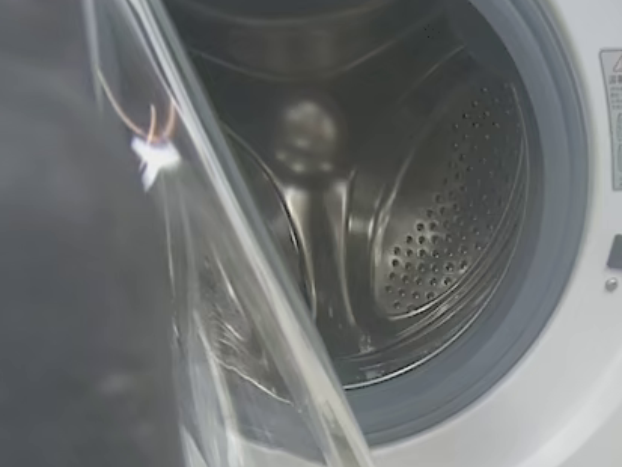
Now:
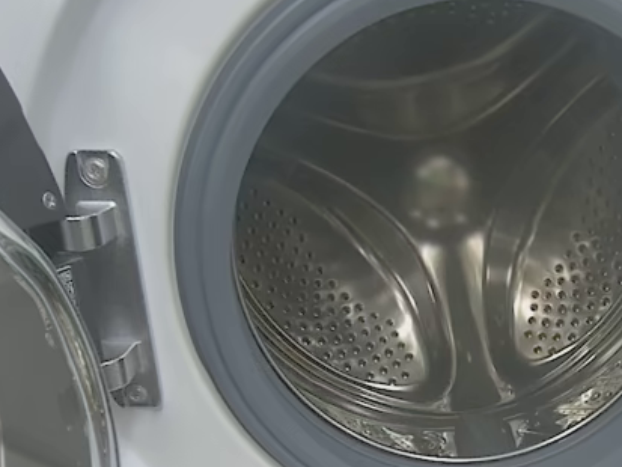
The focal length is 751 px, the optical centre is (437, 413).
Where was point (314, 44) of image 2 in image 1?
out of view
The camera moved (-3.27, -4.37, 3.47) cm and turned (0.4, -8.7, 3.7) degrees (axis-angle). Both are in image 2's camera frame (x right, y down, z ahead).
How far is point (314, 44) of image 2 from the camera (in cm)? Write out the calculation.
Match in image 1: out of view, so can't triangulate
Depth ~ 34.3 cm
